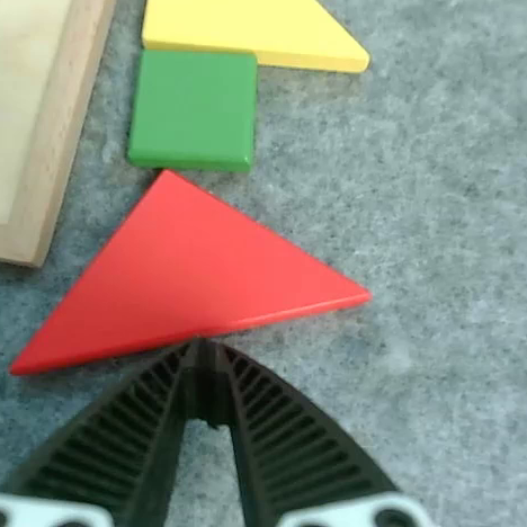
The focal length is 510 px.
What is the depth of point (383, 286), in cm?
14.2
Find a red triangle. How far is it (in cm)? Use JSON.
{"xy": [189, 268], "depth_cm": 13.1}
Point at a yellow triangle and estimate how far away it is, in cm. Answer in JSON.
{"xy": [277, 23], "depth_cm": 15.0}
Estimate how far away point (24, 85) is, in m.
0.148
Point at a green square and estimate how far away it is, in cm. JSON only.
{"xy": [195, 109], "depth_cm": 14.2}
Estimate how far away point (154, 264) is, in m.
0.131
